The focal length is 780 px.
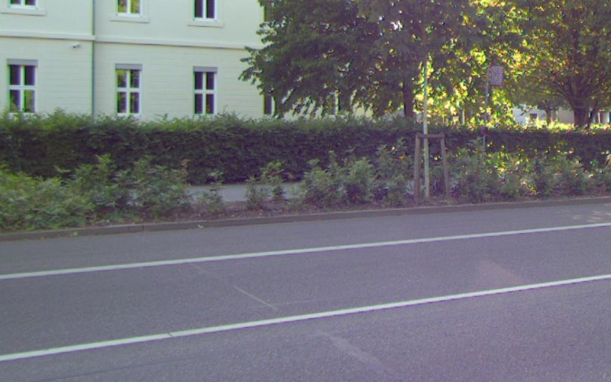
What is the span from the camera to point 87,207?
12.9 metres

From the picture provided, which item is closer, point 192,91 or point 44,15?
point 44,15

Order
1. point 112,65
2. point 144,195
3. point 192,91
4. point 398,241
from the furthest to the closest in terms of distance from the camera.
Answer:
point 192,91 → point 112,65 → point 144,195 → point 398,241

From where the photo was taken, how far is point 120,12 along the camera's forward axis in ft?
107

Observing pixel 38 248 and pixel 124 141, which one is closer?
pixel 38 248

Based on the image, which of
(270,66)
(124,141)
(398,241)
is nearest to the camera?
(398,241)

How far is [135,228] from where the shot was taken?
38.1ft

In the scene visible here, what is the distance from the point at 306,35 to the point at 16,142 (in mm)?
8621

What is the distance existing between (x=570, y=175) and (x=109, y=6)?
73.2ft

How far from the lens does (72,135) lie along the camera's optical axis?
58.4 ft

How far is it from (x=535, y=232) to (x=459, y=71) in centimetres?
1324

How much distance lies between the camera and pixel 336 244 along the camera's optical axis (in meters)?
9.51

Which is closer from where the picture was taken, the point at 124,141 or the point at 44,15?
the point at 124,141

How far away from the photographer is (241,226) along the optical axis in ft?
38.4

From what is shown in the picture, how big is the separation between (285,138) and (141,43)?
1536cm

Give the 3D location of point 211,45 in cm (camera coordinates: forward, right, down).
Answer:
(3386, -390, -598)

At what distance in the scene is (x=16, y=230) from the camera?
11.6m

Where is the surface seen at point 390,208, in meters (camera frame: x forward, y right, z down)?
(13.77, 1.53, 0.29)

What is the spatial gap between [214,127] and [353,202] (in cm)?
602

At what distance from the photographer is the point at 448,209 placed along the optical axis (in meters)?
13.3

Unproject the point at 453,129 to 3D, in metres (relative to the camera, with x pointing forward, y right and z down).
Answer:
(21.31, 4.13, -1.63)

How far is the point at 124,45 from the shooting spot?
32.8 meters

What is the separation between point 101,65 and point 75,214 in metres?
21.5
